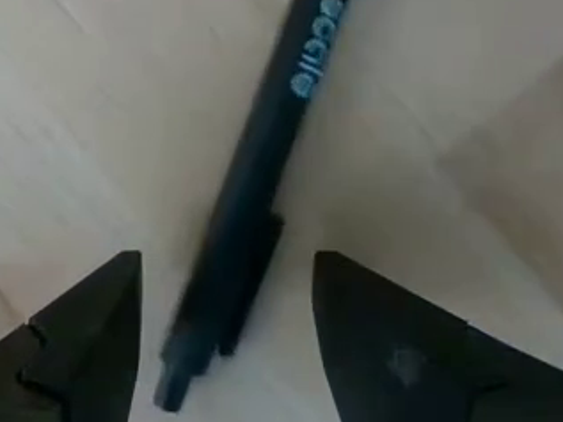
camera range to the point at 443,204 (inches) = 4.6
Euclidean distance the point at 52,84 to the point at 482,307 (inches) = 3.8
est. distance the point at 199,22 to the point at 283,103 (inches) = 1.0
